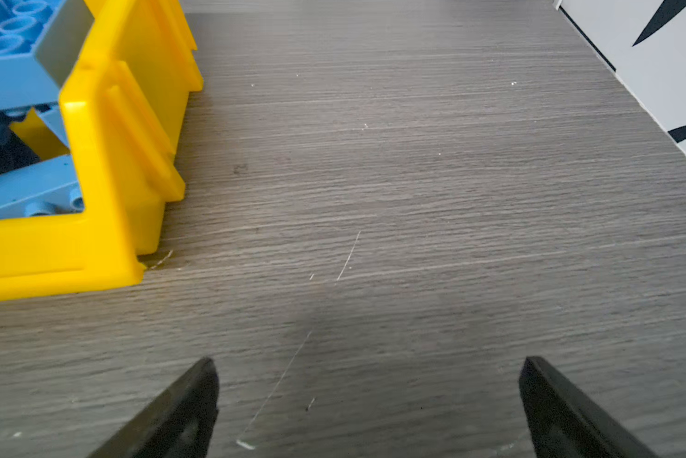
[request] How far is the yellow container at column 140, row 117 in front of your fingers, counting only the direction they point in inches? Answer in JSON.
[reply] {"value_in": 2.9}
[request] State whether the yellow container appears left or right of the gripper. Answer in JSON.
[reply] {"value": "left"}
